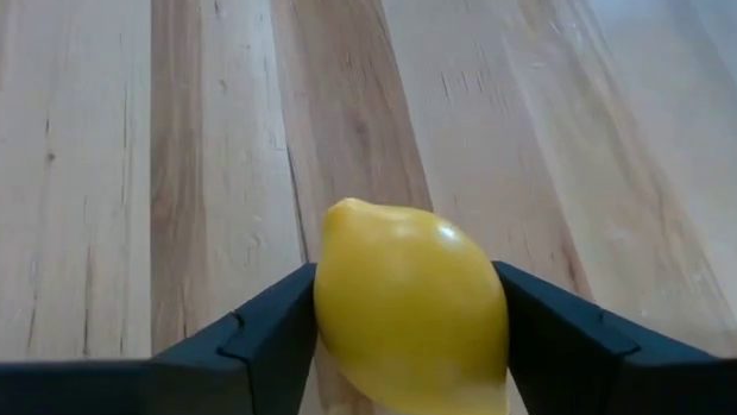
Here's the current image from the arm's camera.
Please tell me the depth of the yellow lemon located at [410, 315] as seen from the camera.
Approx. 84 millimetres.
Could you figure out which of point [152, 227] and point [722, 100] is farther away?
Point [722, 100].
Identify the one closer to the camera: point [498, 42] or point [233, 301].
Point [233, 301].
